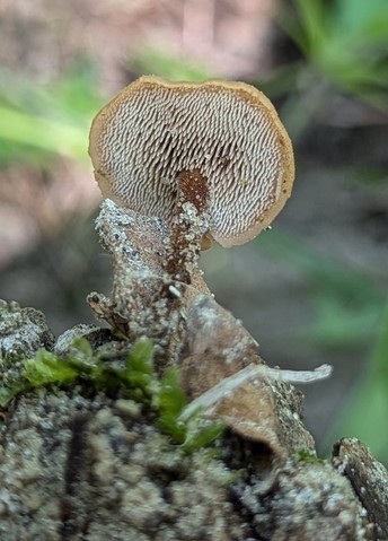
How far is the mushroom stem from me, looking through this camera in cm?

10.0 centimeters

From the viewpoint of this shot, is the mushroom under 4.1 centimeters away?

No

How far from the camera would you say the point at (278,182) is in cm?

9.7 centimeters

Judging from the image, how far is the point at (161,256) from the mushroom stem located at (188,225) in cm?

0.4 centimeters

